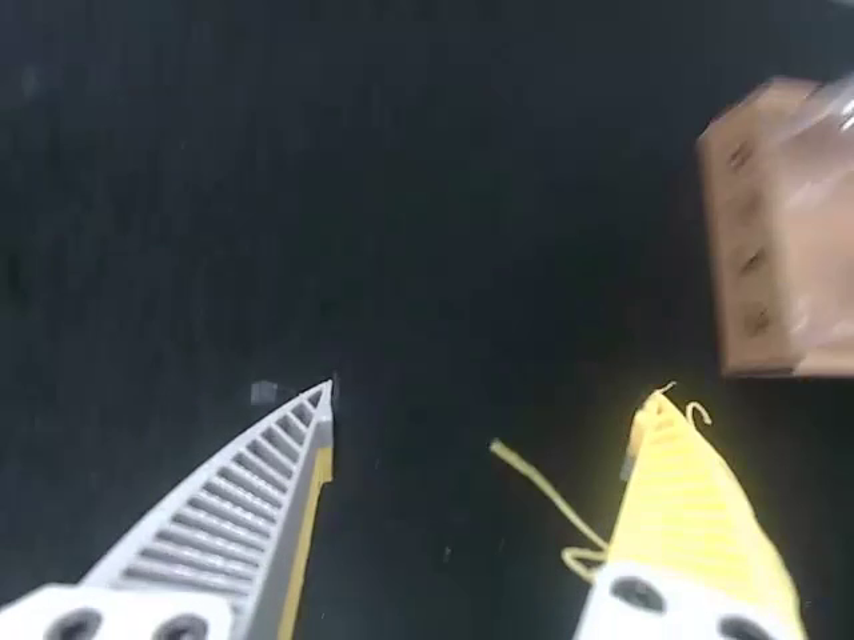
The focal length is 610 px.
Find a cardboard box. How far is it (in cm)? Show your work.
Position in the image: (781, 226)
Opposite edges: (775, 80), (775, 373)
Span in pixels = 373 - 80 = 293 px
Real span ≈ 17.3 cm
Depth = focal length * real span / span in pixels = 610 * 17.3 / 293 = 36.0 cm
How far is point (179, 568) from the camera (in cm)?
8.3
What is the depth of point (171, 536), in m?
0.09
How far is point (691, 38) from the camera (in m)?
0.39
